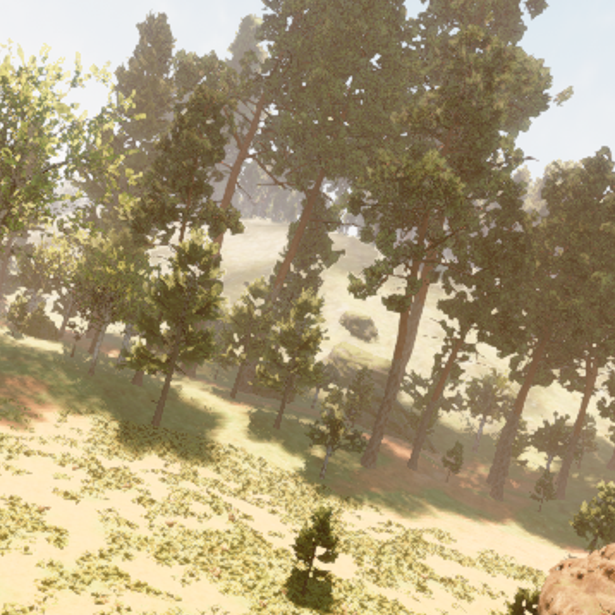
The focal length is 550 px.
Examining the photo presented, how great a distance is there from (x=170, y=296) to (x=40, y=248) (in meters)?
28.6

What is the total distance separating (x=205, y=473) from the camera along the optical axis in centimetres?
3368

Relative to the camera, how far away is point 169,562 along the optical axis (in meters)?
20.3

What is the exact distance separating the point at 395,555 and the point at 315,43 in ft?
162

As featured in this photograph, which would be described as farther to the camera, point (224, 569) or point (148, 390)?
point (148, 390)

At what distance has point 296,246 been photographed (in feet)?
203

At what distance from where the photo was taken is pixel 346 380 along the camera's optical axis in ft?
238

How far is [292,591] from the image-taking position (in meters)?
21.3

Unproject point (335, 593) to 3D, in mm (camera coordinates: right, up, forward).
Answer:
(1060, -11811, 22407)

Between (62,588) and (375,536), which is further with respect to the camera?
(375,536)

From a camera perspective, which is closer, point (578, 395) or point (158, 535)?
point (158, 535)

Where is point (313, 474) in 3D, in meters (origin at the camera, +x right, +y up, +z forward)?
(0.23, -12.07, 39.25)

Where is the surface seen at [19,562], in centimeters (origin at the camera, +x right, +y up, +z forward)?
(-961, -849, 1691)

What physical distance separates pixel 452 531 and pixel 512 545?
17.9 feet

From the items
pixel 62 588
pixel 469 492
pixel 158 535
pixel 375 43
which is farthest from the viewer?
pixel 375 43

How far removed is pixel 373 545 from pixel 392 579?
3.83 metres

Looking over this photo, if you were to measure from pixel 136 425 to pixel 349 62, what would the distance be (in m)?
41.3

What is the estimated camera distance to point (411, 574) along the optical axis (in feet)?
88.4

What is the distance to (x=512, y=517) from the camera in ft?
153

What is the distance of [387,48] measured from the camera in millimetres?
58775

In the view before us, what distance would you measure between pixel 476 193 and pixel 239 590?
39.3 m

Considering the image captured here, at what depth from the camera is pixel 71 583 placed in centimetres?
1672

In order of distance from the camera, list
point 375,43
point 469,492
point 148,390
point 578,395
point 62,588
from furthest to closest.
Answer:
1. point 578,395
2. point 375,43
3. point 469,492
4. point 148,390
5. point 62,588
